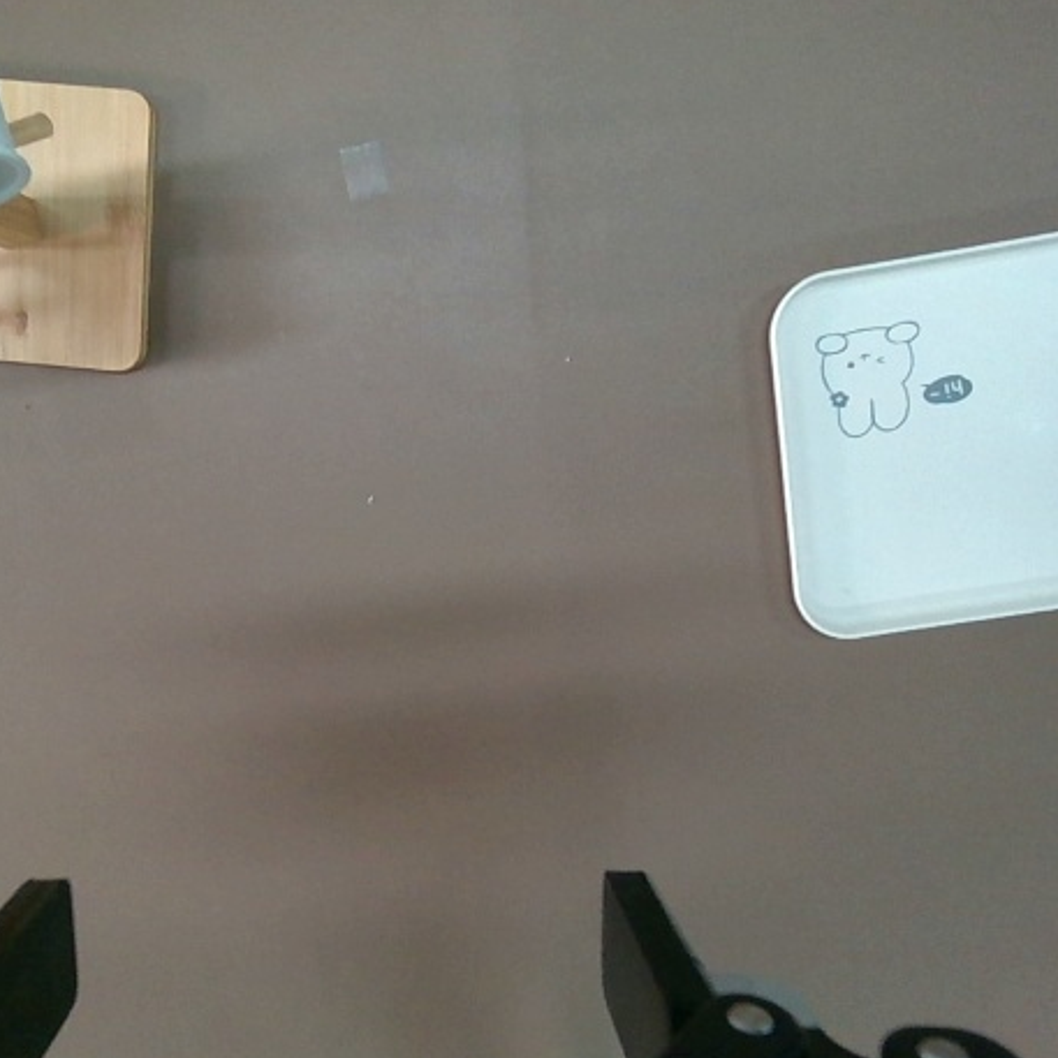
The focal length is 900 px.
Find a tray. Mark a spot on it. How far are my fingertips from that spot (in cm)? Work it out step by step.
Where the fingertips would meet: at (344, 895), depth ≈ 16.4 cm
Tray: at (957, 385), depth ≈ 52.2 cm
Ahead = object depth − fingertip depth = 52.2 − 16.4 = 35.8 cm
Right of the fingertips ≈ 33.6 cm
Down from the fingertips ≈ -16.3 cm
Total distance = √(ahead² + right² + down²) = √(35.8² + 33.6² + (-16.3)²) = 51.7 cm
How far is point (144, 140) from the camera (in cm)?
51.7
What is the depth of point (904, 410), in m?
0.526
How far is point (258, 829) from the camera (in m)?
0.600
